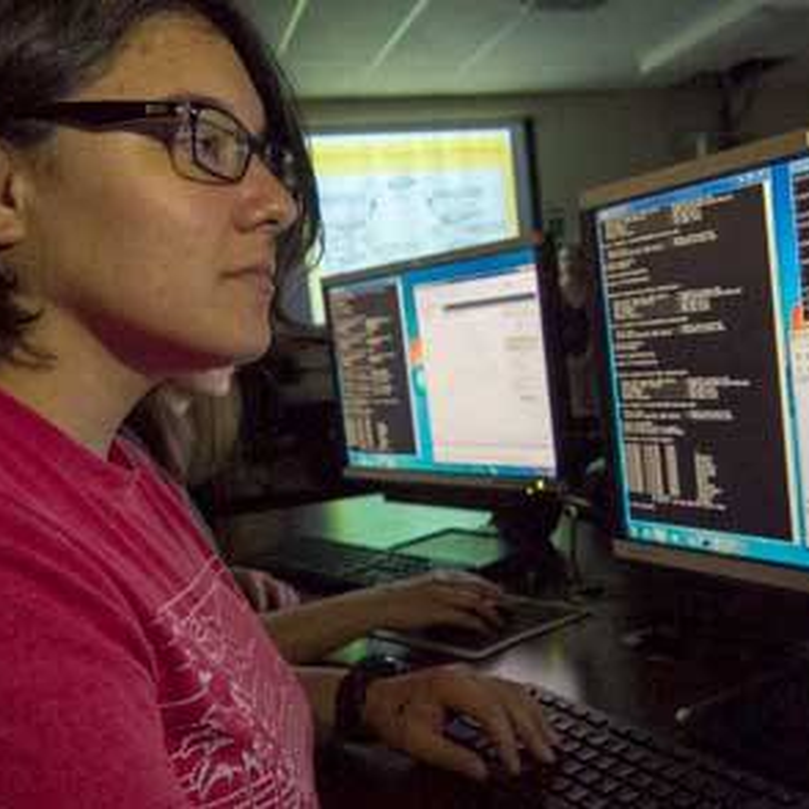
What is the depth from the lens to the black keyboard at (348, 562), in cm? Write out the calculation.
Edge pixels: (245, 560), (450, 567)
Physical size parallel to the image plane ≈ 30.7 cm
Size in pixels = √((450 - 245)² + (567 - 560)²) = 205 px
Focal length ≈ 910 px
Distance from the camera = focal length · physical size / size in pixels = 910 · 30.7 / 205 = 136.3 cm
